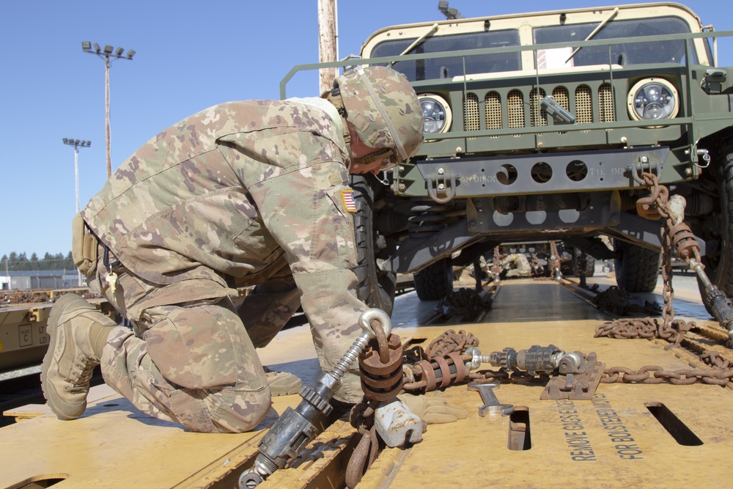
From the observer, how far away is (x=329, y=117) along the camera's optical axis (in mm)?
2455

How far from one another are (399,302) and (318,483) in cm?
628

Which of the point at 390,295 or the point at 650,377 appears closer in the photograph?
the point at 650,377

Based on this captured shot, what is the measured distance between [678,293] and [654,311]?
3.24 meters

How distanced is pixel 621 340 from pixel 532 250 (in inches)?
280

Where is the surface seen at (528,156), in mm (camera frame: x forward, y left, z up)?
(4316, -991, 539)

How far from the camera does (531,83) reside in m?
4.63

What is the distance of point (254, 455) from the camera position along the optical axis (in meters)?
2.07

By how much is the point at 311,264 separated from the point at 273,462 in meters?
0.61

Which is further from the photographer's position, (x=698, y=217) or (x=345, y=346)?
(x=698, y=217)

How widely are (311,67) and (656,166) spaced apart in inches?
87.2

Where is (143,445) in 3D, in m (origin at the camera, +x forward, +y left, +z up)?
(2.30, 0.73, -0.66)

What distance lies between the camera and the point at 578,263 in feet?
31.5

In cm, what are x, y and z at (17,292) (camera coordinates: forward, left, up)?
(1509, 747, -102)

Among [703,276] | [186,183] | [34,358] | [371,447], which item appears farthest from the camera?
[34,358]

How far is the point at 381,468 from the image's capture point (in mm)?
1818

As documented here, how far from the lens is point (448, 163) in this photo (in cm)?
438

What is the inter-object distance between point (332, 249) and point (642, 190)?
2.97 metres

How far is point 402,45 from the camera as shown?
18.1ft

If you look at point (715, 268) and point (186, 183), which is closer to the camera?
point (186, 183)

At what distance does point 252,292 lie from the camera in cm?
327

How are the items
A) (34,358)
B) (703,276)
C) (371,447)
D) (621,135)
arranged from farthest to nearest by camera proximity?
(34,358) → (621,135) → (703,276) → (371,447)

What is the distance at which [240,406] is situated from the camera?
2.32 meters
